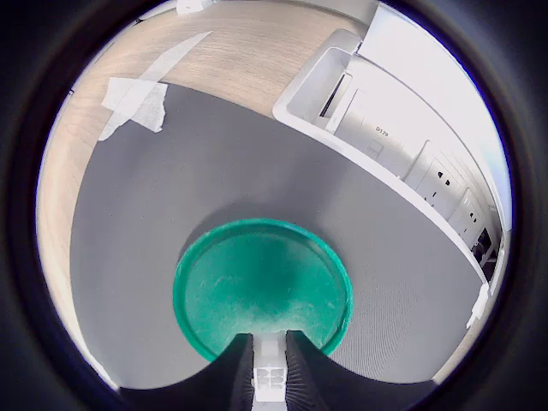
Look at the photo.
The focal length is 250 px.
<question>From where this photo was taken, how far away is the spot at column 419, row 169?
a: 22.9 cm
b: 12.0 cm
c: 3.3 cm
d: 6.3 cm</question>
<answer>b</answer>
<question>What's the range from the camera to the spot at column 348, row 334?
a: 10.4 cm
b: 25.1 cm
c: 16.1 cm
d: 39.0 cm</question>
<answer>a</answer>
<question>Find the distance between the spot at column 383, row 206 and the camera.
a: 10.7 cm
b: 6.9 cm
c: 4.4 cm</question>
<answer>a</answer>
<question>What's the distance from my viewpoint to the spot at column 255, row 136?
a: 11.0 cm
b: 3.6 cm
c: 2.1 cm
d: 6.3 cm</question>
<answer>a</answer>
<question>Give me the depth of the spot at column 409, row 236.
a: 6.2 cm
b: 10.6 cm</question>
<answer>b</answer>
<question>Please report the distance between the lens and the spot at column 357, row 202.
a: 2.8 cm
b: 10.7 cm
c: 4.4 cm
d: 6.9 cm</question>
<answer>b</answer>
